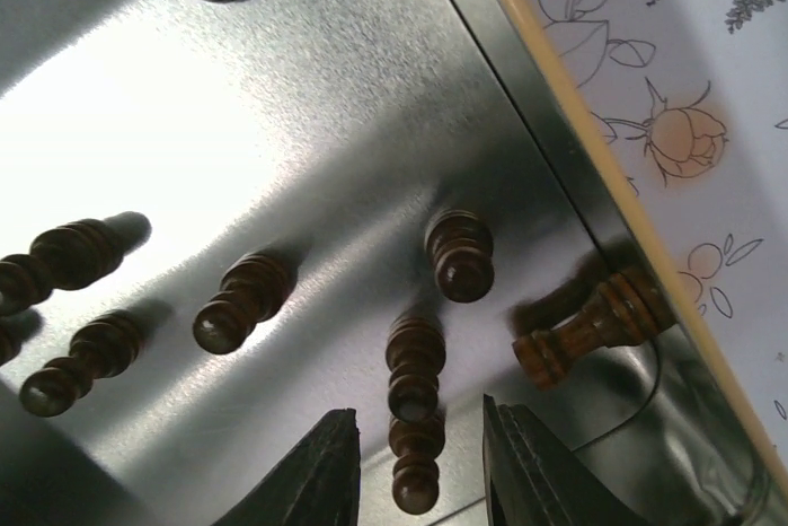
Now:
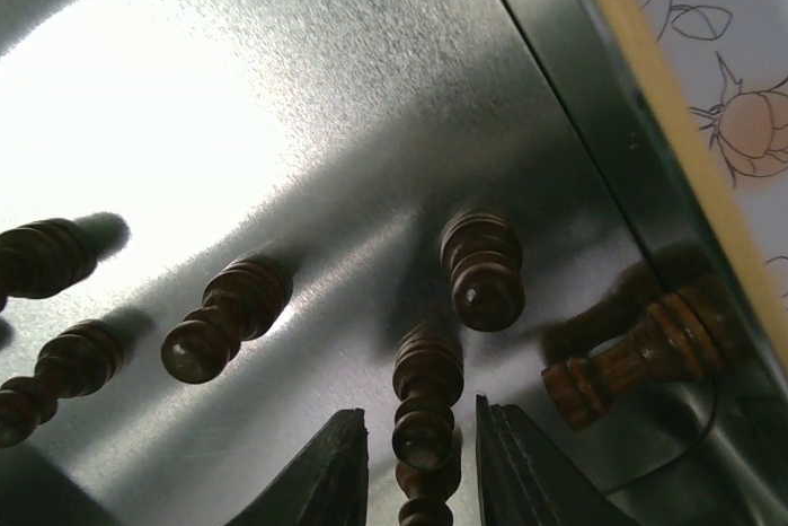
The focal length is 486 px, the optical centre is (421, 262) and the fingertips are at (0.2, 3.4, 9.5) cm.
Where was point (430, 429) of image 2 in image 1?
[420, 388]
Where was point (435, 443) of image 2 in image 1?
[424, 400]
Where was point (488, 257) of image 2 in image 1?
[464, 243]
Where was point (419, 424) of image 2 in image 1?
[410, 385]
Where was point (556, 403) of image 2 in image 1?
[524, 368]
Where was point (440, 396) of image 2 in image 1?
[426, 363]
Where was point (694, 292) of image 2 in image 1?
[634, 271]
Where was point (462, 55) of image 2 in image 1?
[440, 80]
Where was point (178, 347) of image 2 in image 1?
[207, 322]
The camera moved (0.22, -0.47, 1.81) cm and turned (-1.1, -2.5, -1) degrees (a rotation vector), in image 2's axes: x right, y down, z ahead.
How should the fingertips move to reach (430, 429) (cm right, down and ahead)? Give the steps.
Same point in image 1: (420, 388)
Lens distortion: small
With the camera's turn undone = (420, 388) rotated by (1.1, 2.5, 1) degrees = (439, 378)
Disparity in y = 378 − 429 = -51 px
Pixels from centre = 378 − 262 = 116 px
Depth = (focal length × move down − pixels from centre × move ahead) / disparity = (486 × (-0.47) − 116 × 1.81) / (-51) = (-228.42 − 209.96) / (-51) = -438.38 / (-51) = 8.6 cm
Right of the camera = (x − centre x) × depth / focal length = (430 − 421) × 8.6 / 486 = 0.2 cm
Down from the camera = (y − centre y) × depth / focal length = (429 − 262) × 8.6 / 486 = 3.0 cm
Offset = (right, down, depth) − fingertips = (0.2, 3.0, 8.6) − (0.2, 3.4, 9.5) = (0.0, -0.4, -0.9) cm
Between the fingers? yes
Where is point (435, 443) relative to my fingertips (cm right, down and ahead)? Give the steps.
Same point in image 1: (424, 400)
Lens distortion: small
With the camera's turn undone = (424, 400) rotated by (1.1, 2.5, 1) degrees = (443, 390)
Disparity in y = 390 − 443 = -53 px
Pixels from centre = 390 − 262 = 128 px
Depth = (focal length × move down − pixels from centre × move ahead) / disparity = (486 × (-0.47) − 128 × 1.81) / (-53) = (-228.42 − 231.68) / (-53) = -460.1 / (-53) = 8.7 cm
Right of the camera = (x − centre x) × depth / focal length = (435 − 421) × 8.7 / 486 = 0.3 cm
Down from the camera = (y − centre y) × depth / focal length = (443 − 262) × 8.7 / 486 = 3.2 cm
Offset = (right, down, depth) − fingertips = (0.3, 3.2, 8.7) − (0.2, 3.4, 9.5) = (0.1, -0.2, -0.8) cm
Between the fingers? yes
